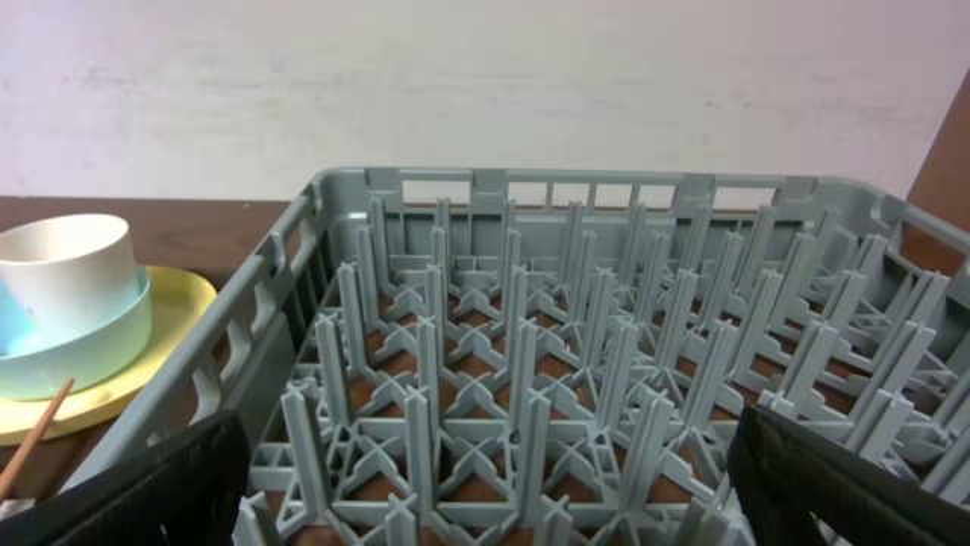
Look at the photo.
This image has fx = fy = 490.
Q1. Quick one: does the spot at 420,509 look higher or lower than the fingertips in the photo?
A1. lower

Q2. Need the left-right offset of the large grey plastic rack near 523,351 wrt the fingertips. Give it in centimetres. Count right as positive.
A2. +2.2

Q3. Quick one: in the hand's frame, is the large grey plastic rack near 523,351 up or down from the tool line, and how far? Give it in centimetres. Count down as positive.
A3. +8.0

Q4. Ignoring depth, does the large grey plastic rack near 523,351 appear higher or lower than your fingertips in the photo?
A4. higher

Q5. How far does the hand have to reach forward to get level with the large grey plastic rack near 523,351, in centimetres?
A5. 15.4

